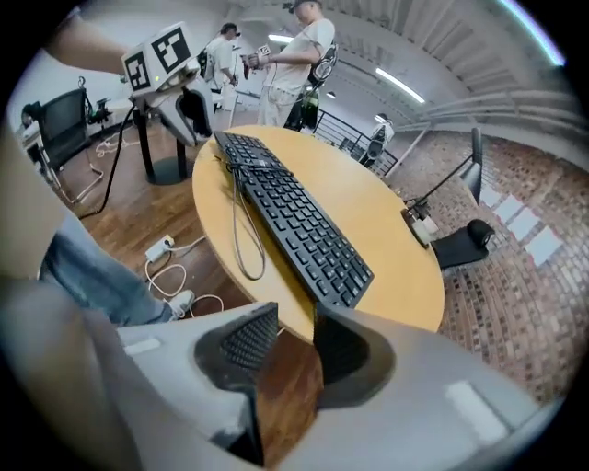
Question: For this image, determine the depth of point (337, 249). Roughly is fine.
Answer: About 20 centimeters

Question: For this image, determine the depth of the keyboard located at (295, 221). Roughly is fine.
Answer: About 19 centimeters

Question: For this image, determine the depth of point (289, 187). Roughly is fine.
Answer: About 24 centimeters

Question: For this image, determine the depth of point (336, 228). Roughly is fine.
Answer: About 23 centimeters

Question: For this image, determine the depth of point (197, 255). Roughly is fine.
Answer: About 85 centimeters

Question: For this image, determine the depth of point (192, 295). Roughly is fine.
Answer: About 67 centimeters

